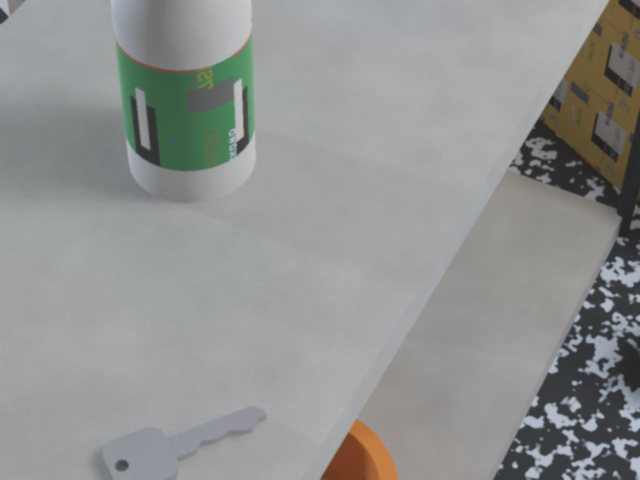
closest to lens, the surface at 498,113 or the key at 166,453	the key at 166,453
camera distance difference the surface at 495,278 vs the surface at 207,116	364 mm
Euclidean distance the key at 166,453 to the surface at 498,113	179 mm
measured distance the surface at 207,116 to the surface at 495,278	391 mm
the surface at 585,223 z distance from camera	865 mm
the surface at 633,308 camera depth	844 mm
